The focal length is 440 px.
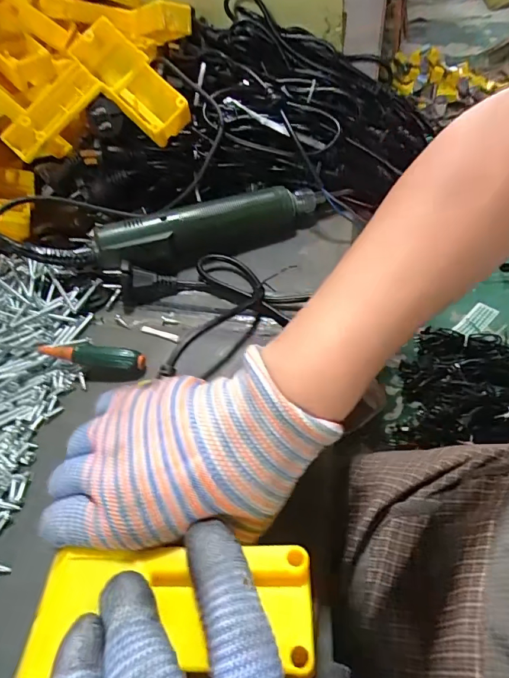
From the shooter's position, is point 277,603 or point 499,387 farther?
point 499,387

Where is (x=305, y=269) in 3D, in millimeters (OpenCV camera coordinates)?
(47, -64, 406)

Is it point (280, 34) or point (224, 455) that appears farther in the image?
point (280, 34)

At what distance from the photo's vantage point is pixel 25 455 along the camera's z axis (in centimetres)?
27.4

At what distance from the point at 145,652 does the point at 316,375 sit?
0.376ft

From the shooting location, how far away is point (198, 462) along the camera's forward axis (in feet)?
0.604

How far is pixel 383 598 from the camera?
33.7 centimetres

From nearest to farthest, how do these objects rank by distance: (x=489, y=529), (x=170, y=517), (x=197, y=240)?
(x=170, y=517)
(x=489, y=529)
(x=197, y=240)

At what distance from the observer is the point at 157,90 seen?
39.7 centimetres

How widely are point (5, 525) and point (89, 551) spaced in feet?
0.309

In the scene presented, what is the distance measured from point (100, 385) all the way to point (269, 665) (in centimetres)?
21.9

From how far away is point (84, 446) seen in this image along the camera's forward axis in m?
0.212

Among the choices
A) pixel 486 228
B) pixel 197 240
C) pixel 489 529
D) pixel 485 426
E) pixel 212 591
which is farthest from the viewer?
pixel 485 426

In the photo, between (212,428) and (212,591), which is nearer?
(212,591)

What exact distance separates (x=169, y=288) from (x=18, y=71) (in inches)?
10.77

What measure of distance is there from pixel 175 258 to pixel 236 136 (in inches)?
5.26

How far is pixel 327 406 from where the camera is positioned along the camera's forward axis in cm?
18.8

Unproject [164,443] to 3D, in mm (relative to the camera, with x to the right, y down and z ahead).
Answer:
(-39, 45, 190)

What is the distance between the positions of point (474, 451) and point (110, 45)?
489 mm

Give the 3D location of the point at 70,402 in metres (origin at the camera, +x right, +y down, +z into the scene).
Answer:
(-0.126, 0.043, 0.302)

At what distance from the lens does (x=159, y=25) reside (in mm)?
474

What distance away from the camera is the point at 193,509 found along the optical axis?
7.15 inches

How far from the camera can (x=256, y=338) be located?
0.334 meters
